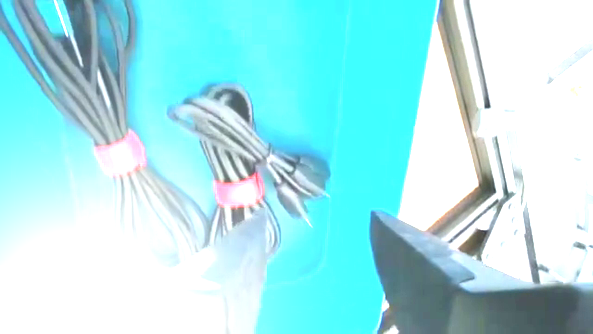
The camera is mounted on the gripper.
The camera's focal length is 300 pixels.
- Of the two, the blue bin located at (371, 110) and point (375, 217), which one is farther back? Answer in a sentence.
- Of the pair the blue bin located at (371, 110) and point (375, 217), the one farther out is the blue bin located at (371, 110).
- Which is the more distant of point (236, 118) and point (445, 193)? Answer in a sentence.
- Checking point (236, 118) against point (445, 193), the farther from the camera turns out to be point (445, 193).
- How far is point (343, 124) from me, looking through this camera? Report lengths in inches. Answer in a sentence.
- The estimated depth of point (343, 124) from the camera is 8.7 inches.
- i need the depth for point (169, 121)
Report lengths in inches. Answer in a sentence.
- Point (169, 121) appears at a camera distance of 7.1 inches.
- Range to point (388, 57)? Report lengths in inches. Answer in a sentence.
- Point (388, 57) appears at a camera distance of 7.0 inches.
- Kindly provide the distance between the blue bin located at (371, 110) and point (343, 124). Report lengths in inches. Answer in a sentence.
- From the blue bin located at (371, 110) to point (343, 124) it is 1.2 inches.
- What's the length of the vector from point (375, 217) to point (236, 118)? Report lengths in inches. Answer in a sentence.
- The distance of point (375, 217) from point (236, 118) is about 3.8 inches.
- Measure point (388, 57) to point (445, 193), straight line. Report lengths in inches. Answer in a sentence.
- The Euclidean distance from point (388, 57) to point (445, 193) measures 6.8 inches.
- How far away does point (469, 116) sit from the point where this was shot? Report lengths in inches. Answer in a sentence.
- Seen from the camera, point (469, 116) lies at a depth of 10.3 inches.
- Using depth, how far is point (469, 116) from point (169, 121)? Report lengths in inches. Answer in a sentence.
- A straight line from point (469, 116) to point (169, 121) would be 9.6 inches long.
